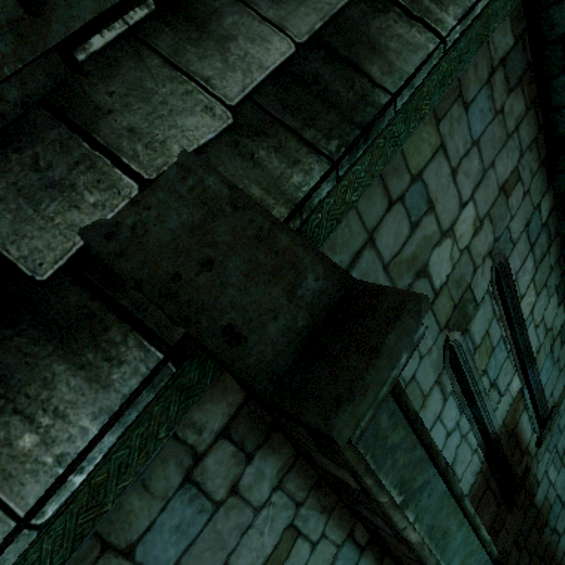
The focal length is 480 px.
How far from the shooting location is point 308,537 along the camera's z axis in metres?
3.27

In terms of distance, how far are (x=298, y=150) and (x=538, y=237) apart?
3784 millimetres

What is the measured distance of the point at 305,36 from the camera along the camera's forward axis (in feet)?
8.79

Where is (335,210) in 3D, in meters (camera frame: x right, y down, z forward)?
(0.28, -0.39, 2.56)

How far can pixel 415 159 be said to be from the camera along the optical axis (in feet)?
11.0

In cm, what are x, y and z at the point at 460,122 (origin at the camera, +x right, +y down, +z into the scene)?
(137, -124, 367)

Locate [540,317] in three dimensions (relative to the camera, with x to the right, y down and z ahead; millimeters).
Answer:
(2934, 383, 5557)

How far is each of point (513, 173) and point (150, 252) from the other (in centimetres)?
372

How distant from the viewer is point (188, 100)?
7.75ft

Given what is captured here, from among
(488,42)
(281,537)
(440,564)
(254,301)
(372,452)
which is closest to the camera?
(254,301)

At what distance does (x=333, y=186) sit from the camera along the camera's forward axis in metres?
2.53

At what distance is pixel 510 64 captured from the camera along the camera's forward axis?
4.07 metres

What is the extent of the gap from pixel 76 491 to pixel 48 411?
0.33 meters

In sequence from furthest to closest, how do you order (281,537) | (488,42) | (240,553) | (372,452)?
(488,42) → (281,537) → (240,553) → (372,452)

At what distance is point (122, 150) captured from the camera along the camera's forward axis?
2.19 metres

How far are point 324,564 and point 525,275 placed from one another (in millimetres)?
3443

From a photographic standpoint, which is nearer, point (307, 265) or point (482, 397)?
point (307, 265)

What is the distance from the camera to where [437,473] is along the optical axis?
3155mm

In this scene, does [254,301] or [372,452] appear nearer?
[254,301]

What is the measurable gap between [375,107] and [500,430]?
410 centimetres

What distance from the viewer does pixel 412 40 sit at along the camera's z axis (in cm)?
286

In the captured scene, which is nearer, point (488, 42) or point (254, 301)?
point (254, 301)

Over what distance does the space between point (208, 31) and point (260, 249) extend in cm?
130
